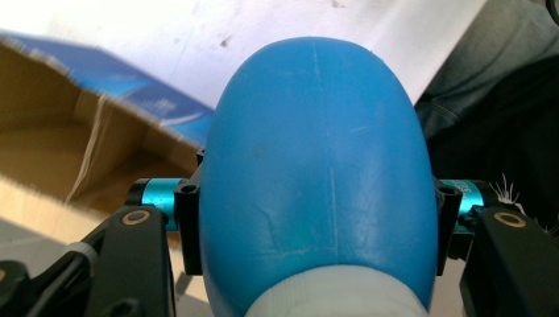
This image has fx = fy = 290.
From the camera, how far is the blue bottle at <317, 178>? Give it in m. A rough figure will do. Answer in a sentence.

The z-distance from the camera to the blue bottle at <317, 178> is 0.07 meters.

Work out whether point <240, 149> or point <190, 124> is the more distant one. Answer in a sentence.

Between point <190, 124> and point <240, 149>, the one that lies farther from the camera is point <190, 124>.

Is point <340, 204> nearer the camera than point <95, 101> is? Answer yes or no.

yes

